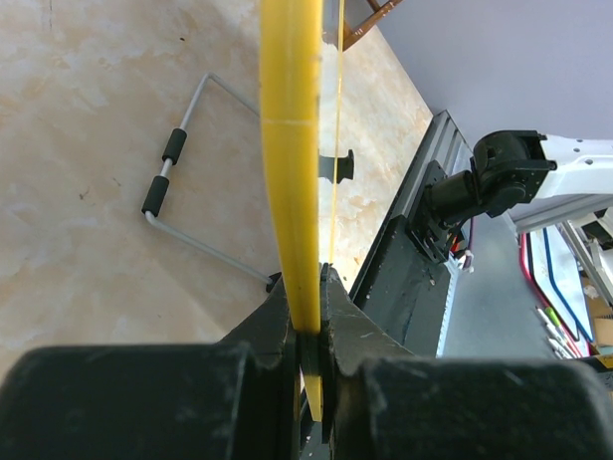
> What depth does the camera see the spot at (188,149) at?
~28.3 centimetres.
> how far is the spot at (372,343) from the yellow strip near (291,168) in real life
~4.4 centimetres.
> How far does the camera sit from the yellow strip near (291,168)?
~6.0 centimetres.
